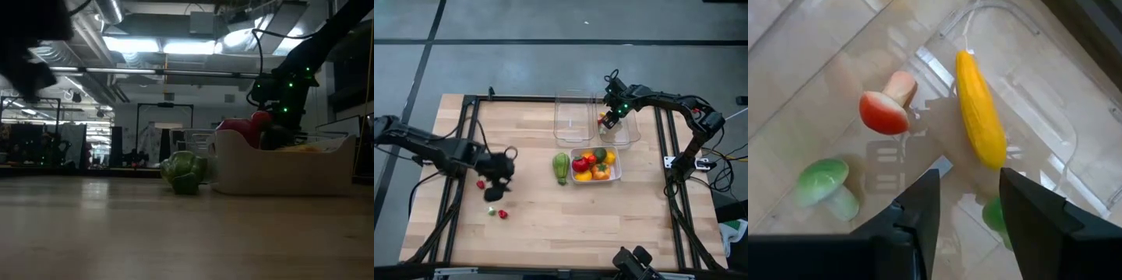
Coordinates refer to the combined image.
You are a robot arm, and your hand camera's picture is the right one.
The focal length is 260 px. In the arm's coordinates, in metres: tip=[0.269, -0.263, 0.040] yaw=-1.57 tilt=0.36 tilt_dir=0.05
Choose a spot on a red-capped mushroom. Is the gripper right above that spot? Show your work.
Red-capped mushroom: at (885, 108)
Going straight down, the gripper lands at: (962, 169)
Offset right in the picture ≈ -0.038 m
Offset up in the picture ≈ 0.033 m
Picture right, in the arm's axes = (cos(yaw), sin(yaw)) = (cos(-1.57), sin(-1.57)) = (0.001, -1.000)
Picture up, in the arm's axes = (-sin(yaw), cos(yaw)) = (1.000, 0.001)
Move = offset right × picture right + offset up × picture up = -0.038 × (0.001, -1.000) + 0.033 × (1.000, 0.001) = (0.033, 0.038) m
Target = tip + move = (0.269, -0.263) + (0.033, 0.038) = (0.302, -0.225) m
Distance to move = √(0.033² + 0.038²) = 0.050 m
Lined up (within 0.02 m)? 0.050 ≥ 0.02, so no
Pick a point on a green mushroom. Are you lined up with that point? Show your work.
Green mushroom: at (827, 186)
Going straight down, the gripper lands at: (962, 169)
Offset right in the picture ≈ -0.068 m
Offset up in the picture ≈ -0.005 m
Picture right, in the arm's axes = (cos(yaw), sin(yaw)) = (cos(-1.57), sin(-1.57)) = (0.001, -1.000)
Picture up, in the arm's axes = (-sin(yaw), cos(yaw)) = (1.000, 0.001)
Move = offset right × picture right + offset up × picture up = -0.068 × (0.001, -1.000) + (-0.005) × (1.000, 0.001) = (-0.005, 0.068) m
Target = tip + move = (0.269, -0.263) + (-0.005, 0.068) = (0.264, -0.195) m
Distance to move = √((-0.005)² + 0.068²) = 0.068 m
Lined up (within 0.02 m)? 0.068 ≥ 0.02, so no
